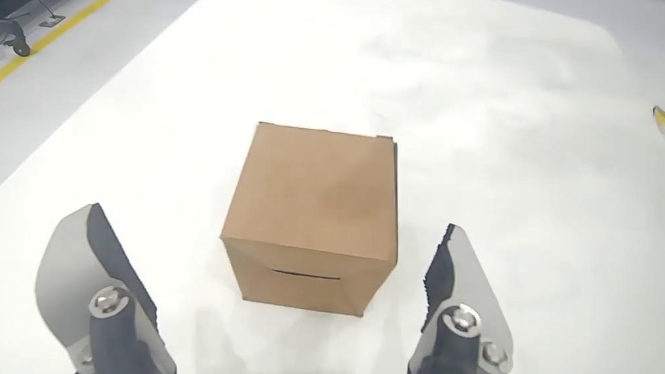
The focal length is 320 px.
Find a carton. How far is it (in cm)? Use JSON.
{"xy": [316, 219], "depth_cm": 15.0}
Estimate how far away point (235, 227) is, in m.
0.147
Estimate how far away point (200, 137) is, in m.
0.294
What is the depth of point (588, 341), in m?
0.191
